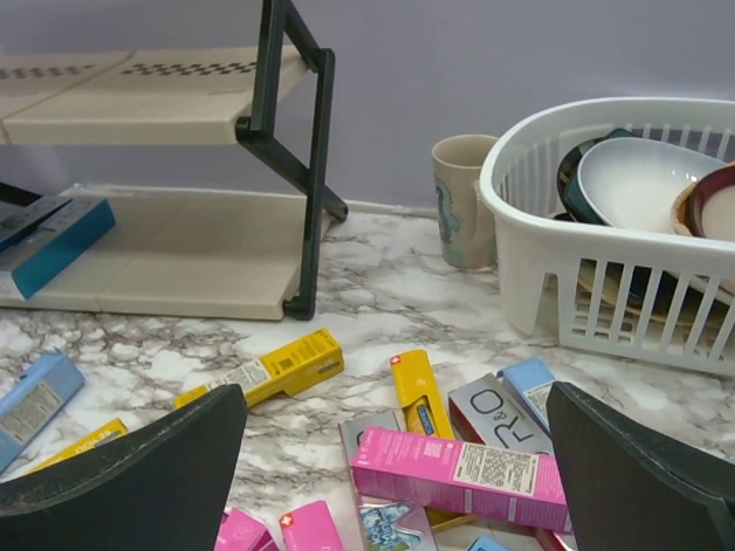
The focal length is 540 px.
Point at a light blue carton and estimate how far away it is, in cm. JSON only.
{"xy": [52, 380], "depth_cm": 52.1}
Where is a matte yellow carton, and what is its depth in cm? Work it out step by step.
Position in the image: (311, 359)
Endpoints: (251, 362), (267, 397)
Size in pixels = sqrt((267 - 251)^2 + (397 - 362)^2) = 38 px
Physical size: about 3.8 cm
Distance = focal length * physical size / size in pixels = 540 * 3.8 / 38 = 54.0 cm
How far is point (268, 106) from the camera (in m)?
0.481
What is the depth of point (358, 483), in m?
0.390
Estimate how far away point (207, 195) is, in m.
0.814
